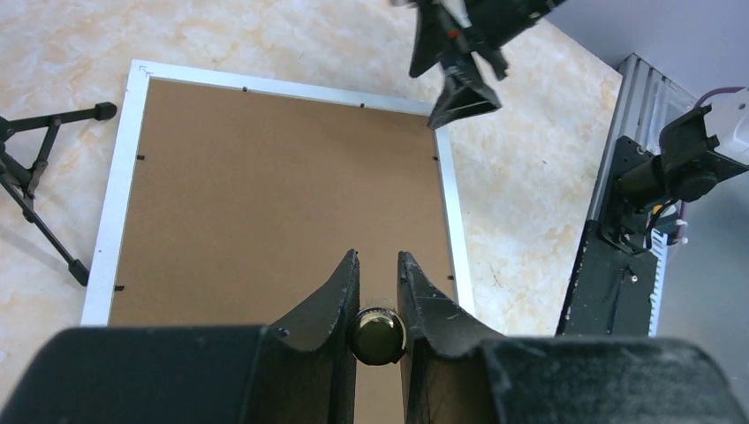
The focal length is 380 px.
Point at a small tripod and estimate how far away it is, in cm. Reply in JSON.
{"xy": [19, 178], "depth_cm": 31.0}
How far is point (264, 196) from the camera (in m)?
0.387
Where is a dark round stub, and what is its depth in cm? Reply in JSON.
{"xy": [375, 330], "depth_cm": 9.4}
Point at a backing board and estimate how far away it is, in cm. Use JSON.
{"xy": [282, 181], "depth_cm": 39.7}
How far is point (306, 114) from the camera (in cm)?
43.6
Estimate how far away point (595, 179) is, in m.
0.556
